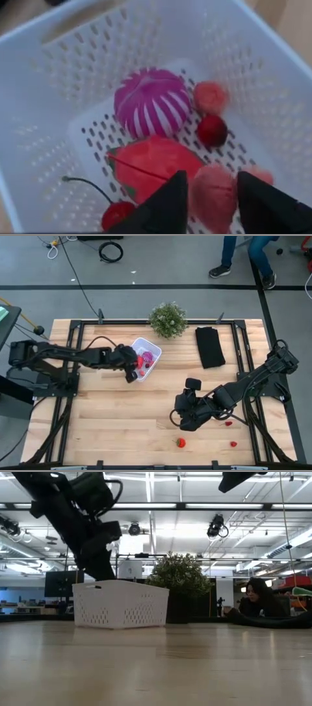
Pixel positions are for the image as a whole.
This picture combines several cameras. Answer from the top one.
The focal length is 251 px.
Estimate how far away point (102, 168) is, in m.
0.192
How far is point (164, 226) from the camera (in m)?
0.061
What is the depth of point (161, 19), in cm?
18.0
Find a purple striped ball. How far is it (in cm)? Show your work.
Pixel: (151, 102)
Edges: (114, 105), (190, 99)
Size in pixels = √((190 − 114)² + (105 − 99)²) = 76 px
Physical size ≈ 5.2 cm
Distance from the camera = focal length × physical size ÷ size in pixels = 251 × 5.2 ÷ 76 = 17.2 cm
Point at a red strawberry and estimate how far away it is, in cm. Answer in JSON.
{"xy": [154, 164], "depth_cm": 14.4}
